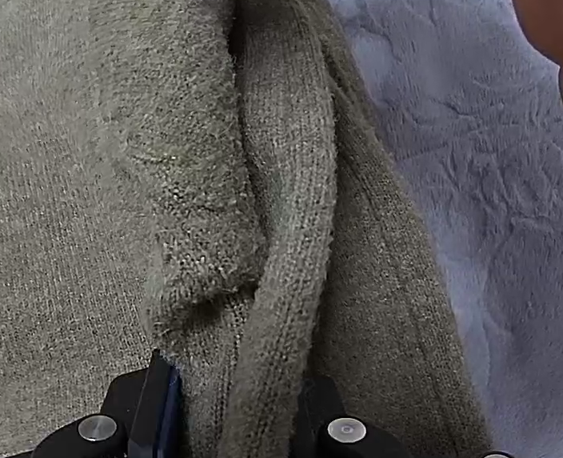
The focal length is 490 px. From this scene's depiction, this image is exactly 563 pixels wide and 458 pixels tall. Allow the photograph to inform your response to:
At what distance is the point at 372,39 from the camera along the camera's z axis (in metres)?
0.188

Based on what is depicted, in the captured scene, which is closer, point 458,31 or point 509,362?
point 509,362

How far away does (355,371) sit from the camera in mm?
115

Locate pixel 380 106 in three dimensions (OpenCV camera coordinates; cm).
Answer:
(3.8, -4.5, 17.8)

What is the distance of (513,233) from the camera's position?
0.155m

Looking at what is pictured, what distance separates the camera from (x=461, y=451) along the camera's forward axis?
4.42 inches

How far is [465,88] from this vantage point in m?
0.176

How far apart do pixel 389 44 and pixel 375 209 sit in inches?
3.60

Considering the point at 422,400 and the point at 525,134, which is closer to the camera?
the point at 422,400

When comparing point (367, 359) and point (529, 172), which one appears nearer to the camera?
point (367, 359)

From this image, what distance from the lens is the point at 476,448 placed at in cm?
11.3

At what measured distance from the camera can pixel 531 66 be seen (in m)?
0.173

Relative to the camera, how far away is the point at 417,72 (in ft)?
0.595

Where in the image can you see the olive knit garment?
[29,174]

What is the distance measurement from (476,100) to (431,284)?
8.6 cm

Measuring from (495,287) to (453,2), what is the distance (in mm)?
120

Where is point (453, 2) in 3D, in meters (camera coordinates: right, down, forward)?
(0.076, -0.095, 0.187)

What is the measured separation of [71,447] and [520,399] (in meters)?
0.130
